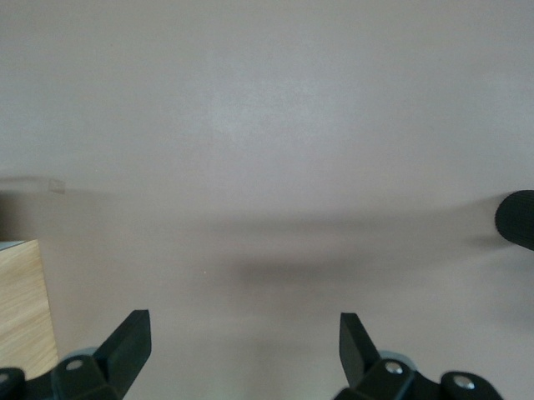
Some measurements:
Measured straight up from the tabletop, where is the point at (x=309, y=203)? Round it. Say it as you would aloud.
Zero inches
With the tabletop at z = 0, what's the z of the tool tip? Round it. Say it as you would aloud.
Sixteen inches
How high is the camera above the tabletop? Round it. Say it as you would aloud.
Twenty-two inches
